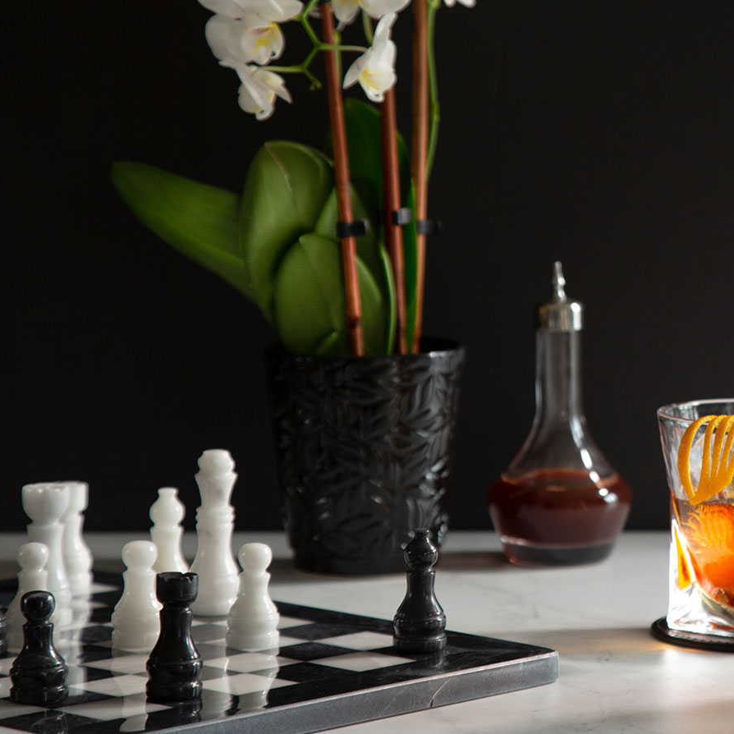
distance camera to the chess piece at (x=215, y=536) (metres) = 1.09
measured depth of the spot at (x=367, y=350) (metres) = 1.19
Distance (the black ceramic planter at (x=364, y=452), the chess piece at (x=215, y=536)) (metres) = 0.10
